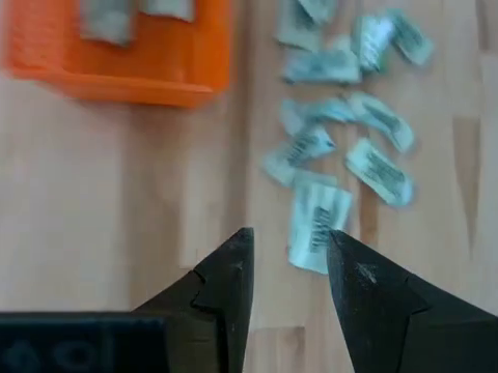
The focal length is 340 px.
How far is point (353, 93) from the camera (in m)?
0.27
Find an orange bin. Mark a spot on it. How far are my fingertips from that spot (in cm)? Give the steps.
Where the fingertips would meet: pixel (296, 249), depth ≈ 11.0 cm
Orange bin: pixel (169, 70), depth ≈ 23.4 cm
Ahead = object depth - fingertip depth = 23.4 - 11.0 = 12.4 cm
Right of the fingertips ≈ -7.7 cm
Down from the fingertips ≈ -10.2 cm
Total distance = sqrt(ahead^2 + right^2 + down^2) = sqrt(12.4^2 + (-7.7)^2 + (-10.2)^2) = 17.8 cm
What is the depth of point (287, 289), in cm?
23.2
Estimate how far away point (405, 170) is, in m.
0.27
